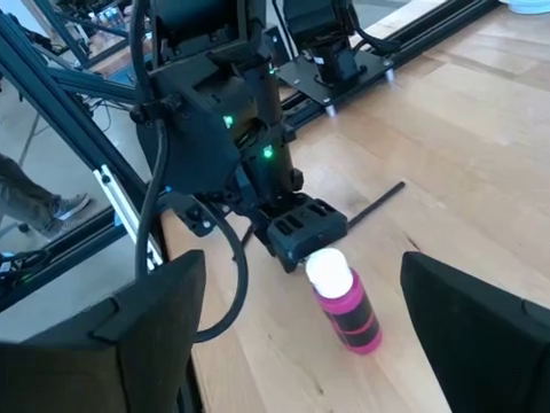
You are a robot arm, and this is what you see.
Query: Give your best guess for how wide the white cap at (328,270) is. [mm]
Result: approximately 27 millimeters
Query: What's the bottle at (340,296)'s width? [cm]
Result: approximately 3.0 centimeters
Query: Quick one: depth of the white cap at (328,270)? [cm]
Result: approximately 23.9 centimeters
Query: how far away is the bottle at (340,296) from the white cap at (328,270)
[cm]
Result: approximately 2.2 centimeters
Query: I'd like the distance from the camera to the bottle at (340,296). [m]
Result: approximately 0.246 meters
